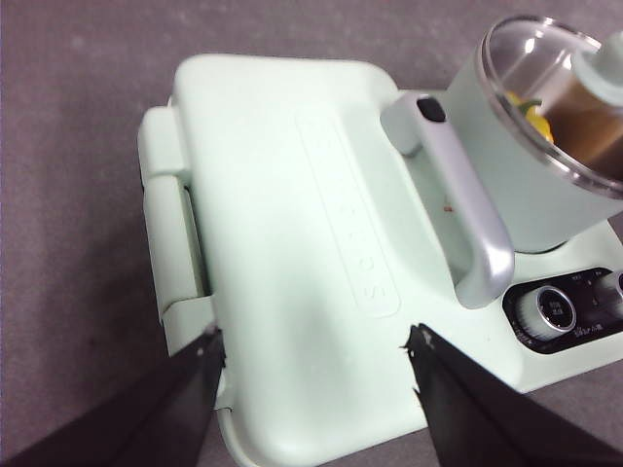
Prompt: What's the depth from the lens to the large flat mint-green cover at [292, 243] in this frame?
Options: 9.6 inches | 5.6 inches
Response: 9.6 inches

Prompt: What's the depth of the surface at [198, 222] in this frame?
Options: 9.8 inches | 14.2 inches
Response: 9.8 inches

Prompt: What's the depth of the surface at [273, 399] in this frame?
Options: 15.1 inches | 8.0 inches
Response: 8.0 inches

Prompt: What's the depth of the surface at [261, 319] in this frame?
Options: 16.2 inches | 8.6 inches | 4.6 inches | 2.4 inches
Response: 8.6 inches

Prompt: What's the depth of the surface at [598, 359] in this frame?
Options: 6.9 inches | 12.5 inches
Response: 12.5 inches

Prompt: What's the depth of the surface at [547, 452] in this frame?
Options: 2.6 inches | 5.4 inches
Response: 2.6 inches

